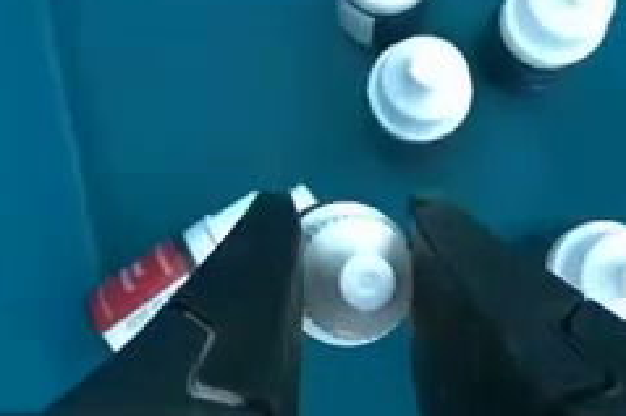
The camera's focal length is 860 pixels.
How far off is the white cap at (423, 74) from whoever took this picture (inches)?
Depth: 5.6 in.

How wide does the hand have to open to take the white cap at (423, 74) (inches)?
I'd put it at 0.7 in.

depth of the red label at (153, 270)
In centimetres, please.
I'd say 16.4 cm.

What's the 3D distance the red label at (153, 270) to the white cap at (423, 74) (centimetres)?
Roughly 6.4 cm in a straight line.

